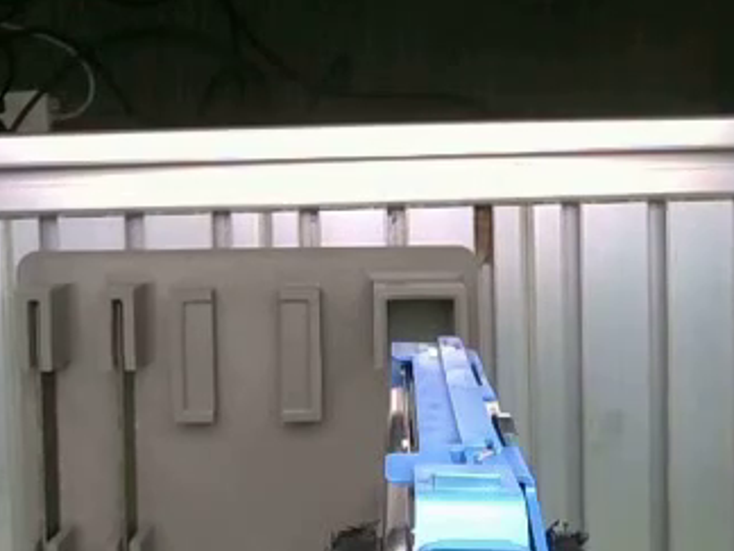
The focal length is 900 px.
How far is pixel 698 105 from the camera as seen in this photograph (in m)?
1.231

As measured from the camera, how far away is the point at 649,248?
16.14 inches

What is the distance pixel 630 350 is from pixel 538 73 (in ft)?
2.886

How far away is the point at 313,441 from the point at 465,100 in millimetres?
896

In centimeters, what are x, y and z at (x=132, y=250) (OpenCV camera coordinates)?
(-10.5, -1.2, 40.6)

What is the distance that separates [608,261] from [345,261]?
0.121 m

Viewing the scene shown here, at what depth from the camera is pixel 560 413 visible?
1.365 ft

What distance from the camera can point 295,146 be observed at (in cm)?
40.7

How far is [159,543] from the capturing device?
41.5 centimetres

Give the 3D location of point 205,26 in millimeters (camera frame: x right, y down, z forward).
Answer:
(-223, -344, 1225)

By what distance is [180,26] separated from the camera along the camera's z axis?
122.6 cm

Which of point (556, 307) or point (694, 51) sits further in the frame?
point (694, 51)

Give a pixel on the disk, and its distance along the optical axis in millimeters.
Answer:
[451,450], 167 millimeters

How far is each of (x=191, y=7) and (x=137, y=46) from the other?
0.092m

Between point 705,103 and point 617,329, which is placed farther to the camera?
point 705,103

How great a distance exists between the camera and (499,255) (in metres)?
0.410

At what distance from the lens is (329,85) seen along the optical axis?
4.033ft

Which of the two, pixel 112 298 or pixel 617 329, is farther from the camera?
pixel 617 329
